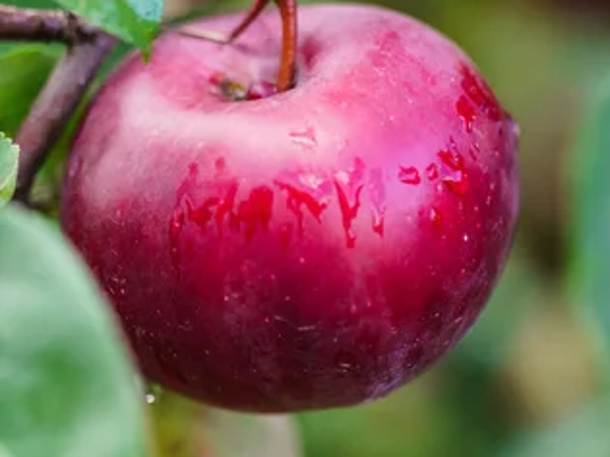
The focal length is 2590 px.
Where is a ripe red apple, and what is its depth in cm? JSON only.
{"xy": [295, 208], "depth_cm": 41.1}
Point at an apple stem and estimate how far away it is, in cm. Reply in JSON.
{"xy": [287, 24], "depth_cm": 42.6}
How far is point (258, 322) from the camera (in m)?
0.419
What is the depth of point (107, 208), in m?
0.425
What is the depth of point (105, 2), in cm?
38.7
